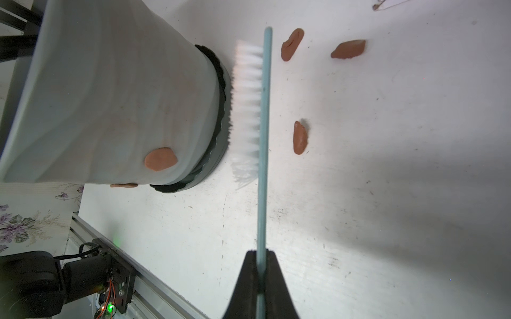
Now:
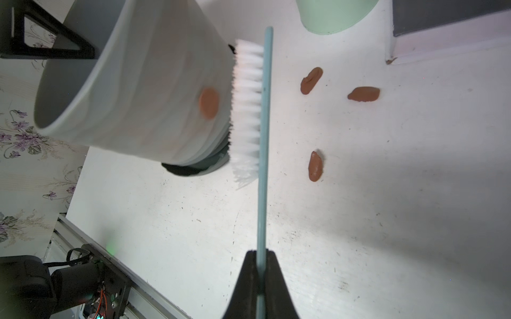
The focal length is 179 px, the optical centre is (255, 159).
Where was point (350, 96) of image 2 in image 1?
[333, 55]
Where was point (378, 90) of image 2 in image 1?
[364, 42]
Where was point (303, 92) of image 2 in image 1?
[284, 59]
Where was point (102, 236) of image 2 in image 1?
[109, 230]
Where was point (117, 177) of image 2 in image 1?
hidden
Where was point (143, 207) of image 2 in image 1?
[141, 199]
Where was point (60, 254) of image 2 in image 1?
[76, 249]
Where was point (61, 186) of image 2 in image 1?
[72, 187]
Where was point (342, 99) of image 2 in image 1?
[325, 59]
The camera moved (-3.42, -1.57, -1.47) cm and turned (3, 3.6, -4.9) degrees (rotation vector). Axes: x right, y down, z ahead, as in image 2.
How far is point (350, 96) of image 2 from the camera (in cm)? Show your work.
Same point in image 1: (333, 55)
Lens distortion: small, but non-square pixels can throw off triangulation
Depth ≈ 21.0 cm
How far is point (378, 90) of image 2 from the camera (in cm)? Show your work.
Same point in image 1: (364, 42)
Lens distortion: small, but non-square pixels can throw off triangulation
Depth ≈ 19.7 cm
